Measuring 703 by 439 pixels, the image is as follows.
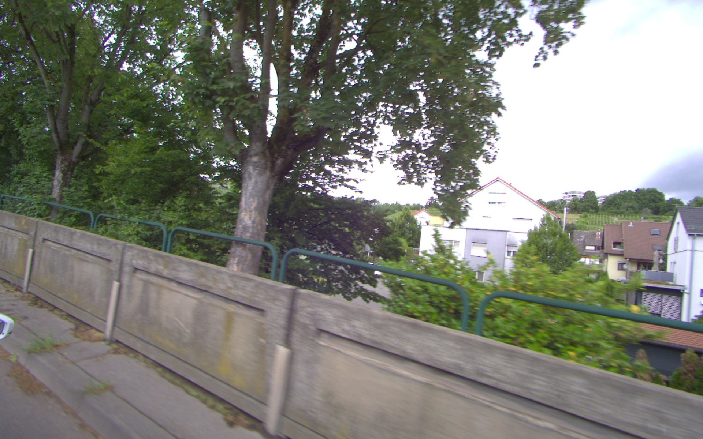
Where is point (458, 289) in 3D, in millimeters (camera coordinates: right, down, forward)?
(1239, 687, 4252)

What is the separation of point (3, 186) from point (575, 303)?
2039 cm

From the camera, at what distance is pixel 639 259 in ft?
179

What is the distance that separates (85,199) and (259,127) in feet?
30.2

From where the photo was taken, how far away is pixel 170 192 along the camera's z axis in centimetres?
950

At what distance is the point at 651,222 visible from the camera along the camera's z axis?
60.2m

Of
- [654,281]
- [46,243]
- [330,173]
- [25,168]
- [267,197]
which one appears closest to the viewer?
[46,243]

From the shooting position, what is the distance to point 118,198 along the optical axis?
9.58 metres

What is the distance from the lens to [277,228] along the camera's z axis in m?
9.35

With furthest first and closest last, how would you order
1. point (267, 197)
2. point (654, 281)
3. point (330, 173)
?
point (654, 281) > point (330, 173) > point (267, 197)

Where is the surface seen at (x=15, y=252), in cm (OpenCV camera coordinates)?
(-439, 29, 470)

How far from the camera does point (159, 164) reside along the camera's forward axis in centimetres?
908

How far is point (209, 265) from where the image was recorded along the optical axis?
34.5ft

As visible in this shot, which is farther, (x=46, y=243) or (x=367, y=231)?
(x=367, y=231)

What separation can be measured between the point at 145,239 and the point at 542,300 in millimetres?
7903

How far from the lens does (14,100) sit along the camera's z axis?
1282 centimetres

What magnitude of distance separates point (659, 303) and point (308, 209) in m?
26.9

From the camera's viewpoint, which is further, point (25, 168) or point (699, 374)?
point (25, 168)

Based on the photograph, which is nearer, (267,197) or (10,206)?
(267,197)

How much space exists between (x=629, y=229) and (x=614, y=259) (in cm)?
667

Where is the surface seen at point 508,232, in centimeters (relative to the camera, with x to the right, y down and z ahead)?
(1588, 32, 3707)

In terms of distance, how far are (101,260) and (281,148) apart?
416 centimetres

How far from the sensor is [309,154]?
7.57 metres
